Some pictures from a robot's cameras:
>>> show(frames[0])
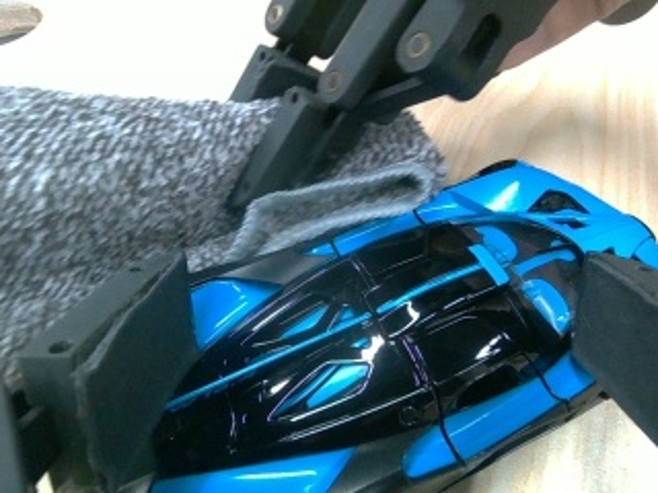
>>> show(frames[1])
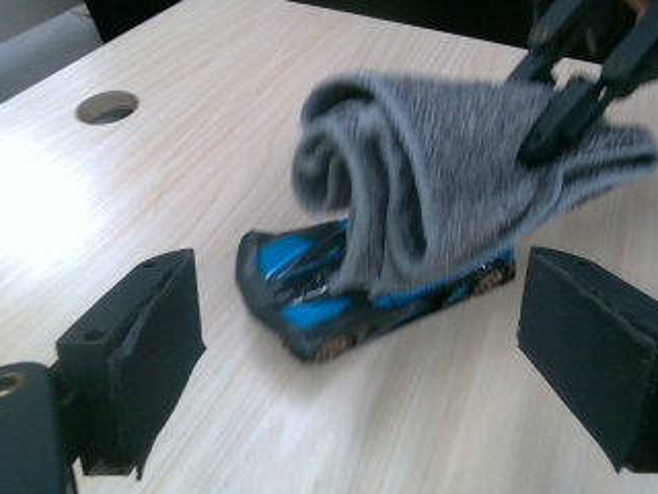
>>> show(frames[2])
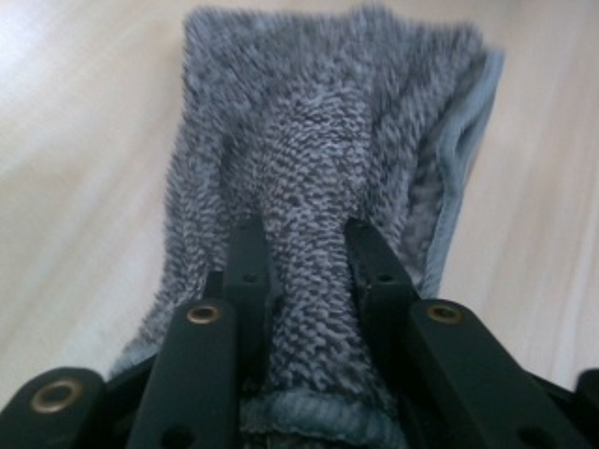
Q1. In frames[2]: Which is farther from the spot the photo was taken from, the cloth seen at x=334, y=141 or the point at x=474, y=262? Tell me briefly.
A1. The farther one is the point at x=474, y=262.

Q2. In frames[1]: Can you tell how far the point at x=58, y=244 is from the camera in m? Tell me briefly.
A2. 0.263 metres from the camera.

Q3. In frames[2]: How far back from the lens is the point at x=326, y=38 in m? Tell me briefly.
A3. I'd estimate 0.121 metres.

